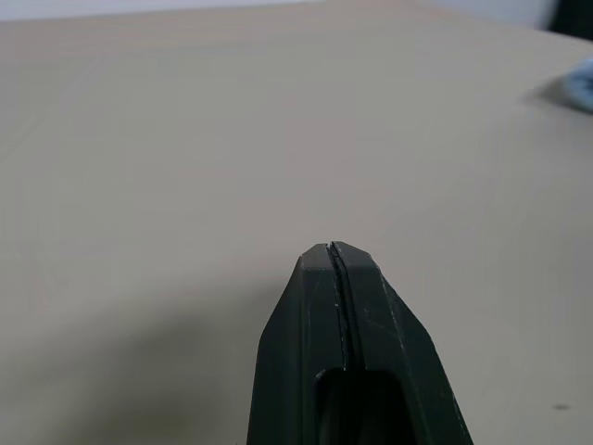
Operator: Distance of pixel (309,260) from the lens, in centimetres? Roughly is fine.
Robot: 8
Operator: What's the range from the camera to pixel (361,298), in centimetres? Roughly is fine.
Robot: 7
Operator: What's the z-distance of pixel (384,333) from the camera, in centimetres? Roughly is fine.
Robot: 6
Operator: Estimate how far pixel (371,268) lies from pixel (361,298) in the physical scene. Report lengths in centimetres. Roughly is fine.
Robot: 1
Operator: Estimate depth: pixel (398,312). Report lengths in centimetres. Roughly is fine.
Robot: 7
